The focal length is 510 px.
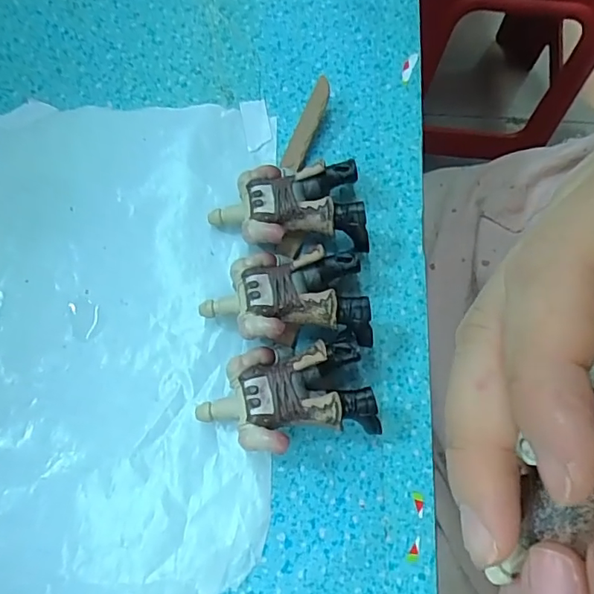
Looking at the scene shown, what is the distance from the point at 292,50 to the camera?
0.235 m

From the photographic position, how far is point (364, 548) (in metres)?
0.176

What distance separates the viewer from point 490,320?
0.112 metres

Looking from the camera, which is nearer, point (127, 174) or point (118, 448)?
point (118, 448)

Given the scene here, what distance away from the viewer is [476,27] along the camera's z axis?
44.52 inches

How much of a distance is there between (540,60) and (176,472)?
122.8 centimetres

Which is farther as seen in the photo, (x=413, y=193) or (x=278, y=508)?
(x=413, y=193)

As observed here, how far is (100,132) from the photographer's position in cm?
21.7

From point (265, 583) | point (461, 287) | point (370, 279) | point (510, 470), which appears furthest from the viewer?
point (461, 287)

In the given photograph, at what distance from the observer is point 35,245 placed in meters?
0.201

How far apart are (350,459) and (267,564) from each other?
0.045 m

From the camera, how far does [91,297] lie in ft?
0.645

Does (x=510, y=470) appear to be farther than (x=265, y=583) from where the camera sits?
No

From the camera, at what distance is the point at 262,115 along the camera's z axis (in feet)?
0.739

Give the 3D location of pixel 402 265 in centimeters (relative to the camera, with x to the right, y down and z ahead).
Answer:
(4.3, -1.3, 20.9)

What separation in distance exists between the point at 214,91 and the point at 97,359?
0.410 feet

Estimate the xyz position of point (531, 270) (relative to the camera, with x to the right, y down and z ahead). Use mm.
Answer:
(44, -5, 97)

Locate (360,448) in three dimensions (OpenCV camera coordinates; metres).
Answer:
(0.023, 0.055, 0.187)

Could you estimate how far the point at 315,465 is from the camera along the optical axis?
18.4 centimetres

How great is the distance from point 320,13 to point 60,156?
0.440 ft

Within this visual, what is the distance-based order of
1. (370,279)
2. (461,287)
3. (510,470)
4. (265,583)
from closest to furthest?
(510,470), (265,583), (370,279), (461,287)

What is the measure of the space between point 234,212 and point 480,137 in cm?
82.9
